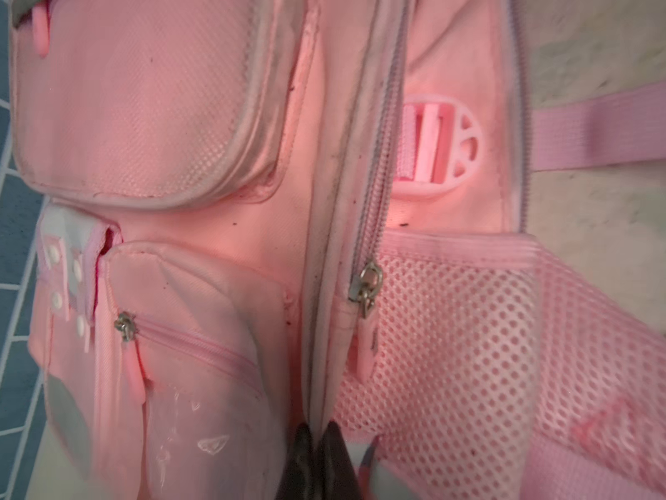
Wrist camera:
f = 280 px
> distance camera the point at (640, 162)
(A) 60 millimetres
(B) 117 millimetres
(B) 117 millimetres
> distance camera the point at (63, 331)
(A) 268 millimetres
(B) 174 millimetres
(B) 174 millimetres
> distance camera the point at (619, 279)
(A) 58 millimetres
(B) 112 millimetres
(B) 112 millimetres
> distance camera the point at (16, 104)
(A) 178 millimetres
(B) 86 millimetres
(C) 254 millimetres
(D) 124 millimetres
(A) 178 millimetres
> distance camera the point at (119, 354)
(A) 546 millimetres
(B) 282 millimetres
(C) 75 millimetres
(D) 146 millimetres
(D) 146 millimetres
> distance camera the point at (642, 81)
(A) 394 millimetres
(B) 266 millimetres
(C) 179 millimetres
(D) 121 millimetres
(D) 121 millimetres
